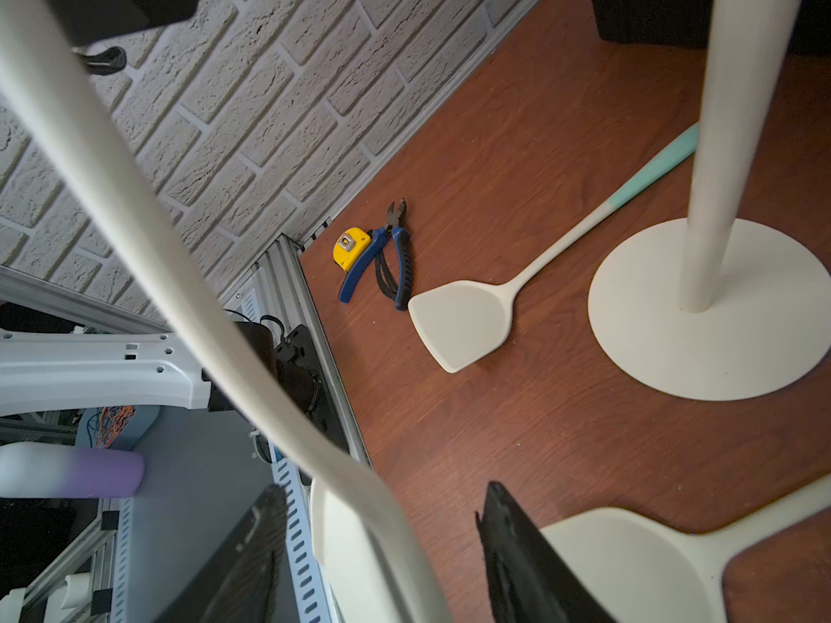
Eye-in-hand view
Prompt: My fingers vs the spatula @ (463, 314): how far apart, left to right? Use centimetres. Digits only. Positive means right.
Response: 7.5

Prompt: How far does the arm still need to advance before the fingertips are even with the spatula @ (463, 314)? Use centimetres. Digits only.
Response: 24.8

